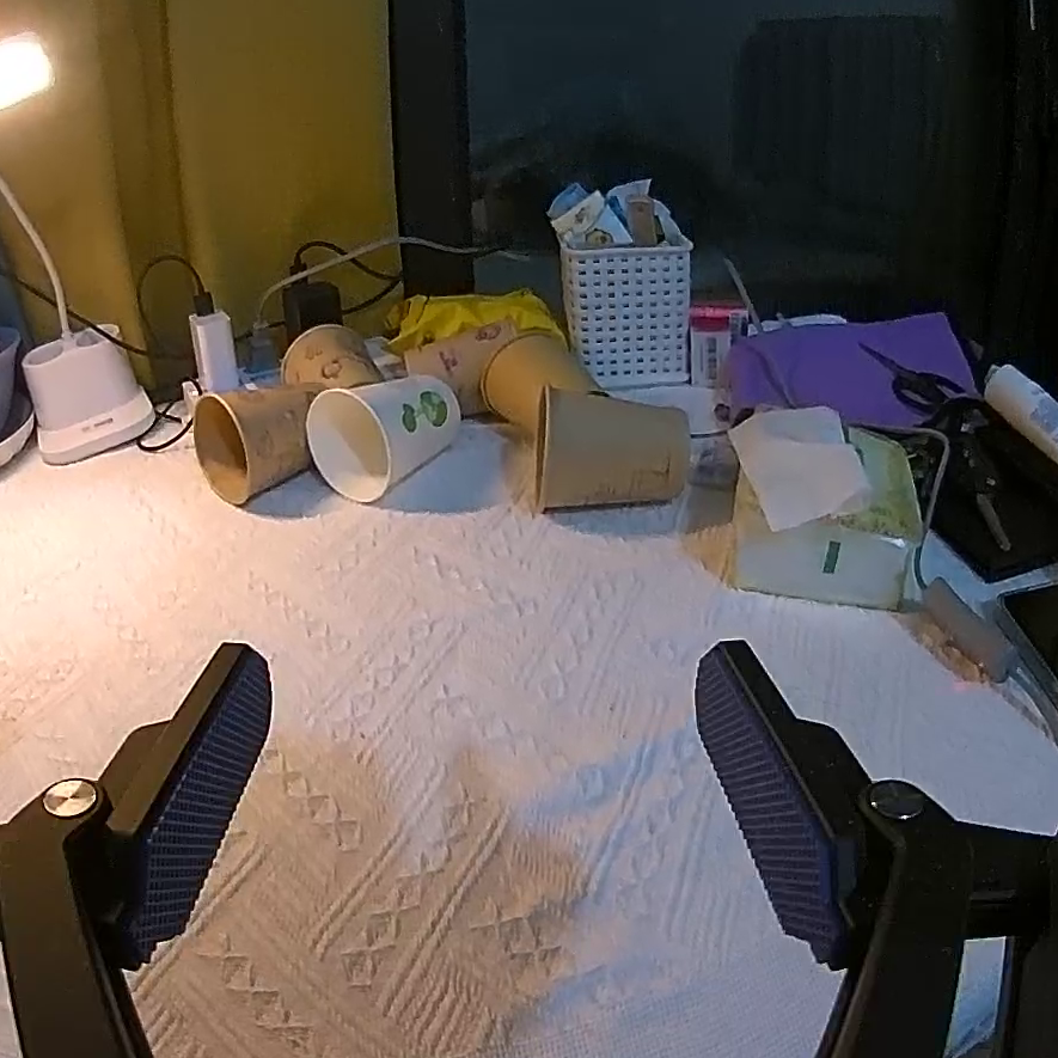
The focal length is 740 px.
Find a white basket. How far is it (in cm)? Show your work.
Position in the image: (624, 295)
Endpoints: (566, 316), (688, 311)
Apparent span = √((688 - 566)² + (316 - 311)²) = 122 px
Physical span ≈ 10.0 cm
Depth = focal length × physical span / apparent span = 740 × 10.0 / 122 = 60.7 cm
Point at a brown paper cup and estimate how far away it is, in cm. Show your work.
Position in the image: (252, 435)
Endpoints: (251, 391), (261, 492)
Apparent span = √((261 - 251)² + (492 - 391)²) = 101 px
Physical span ≈ 6.3 cm
Depth = focal length × physical span / apparent span = 740 × 6.3 / 101 = 46.2 cm
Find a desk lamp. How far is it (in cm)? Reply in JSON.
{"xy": [79, 381], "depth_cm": 53.5}
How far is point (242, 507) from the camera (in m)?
0.449
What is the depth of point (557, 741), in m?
0.275
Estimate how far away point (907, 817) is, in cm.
6.6
